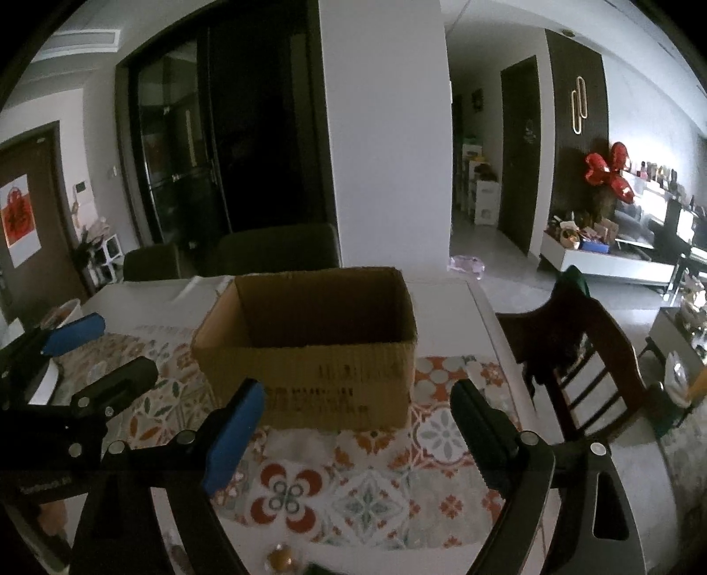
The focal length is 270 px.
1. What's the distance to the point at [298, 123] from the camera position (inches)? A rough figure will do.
47
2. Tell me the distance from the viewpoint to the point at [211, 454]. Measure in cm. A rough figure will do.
6
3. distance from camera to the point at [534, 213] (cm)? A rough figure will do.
211
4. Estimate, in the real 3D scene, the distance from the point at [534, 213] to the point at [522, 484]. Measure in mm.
2791
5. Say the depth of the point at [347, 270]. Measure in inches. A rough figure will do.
14
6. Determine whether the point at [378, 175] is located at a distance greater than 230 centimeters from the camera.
no
